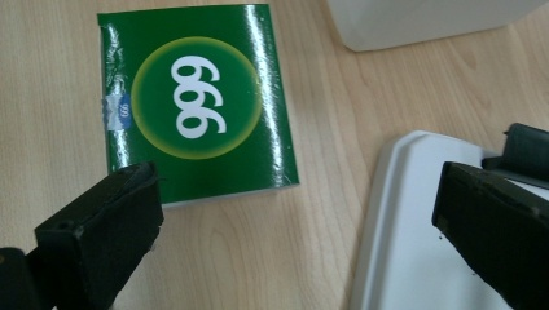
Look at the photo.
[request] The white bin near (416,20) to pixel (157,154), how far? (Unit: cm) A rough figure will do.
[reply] 17 cm
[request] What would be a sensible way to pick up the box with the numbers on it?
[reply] Grip it gently by two opposite sides, since its shiny surface could be slippery and squeezing hard might crush it.
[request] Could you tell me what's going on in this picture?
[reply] Black gripper fingers are held above a light wood-grain surface with a shiny green box marked 999 or 666, depending on which way up you read it, and parts of two white objects.
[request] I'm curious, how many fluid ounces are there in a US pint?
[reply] There are 16 US fluid ounces in a US pint.
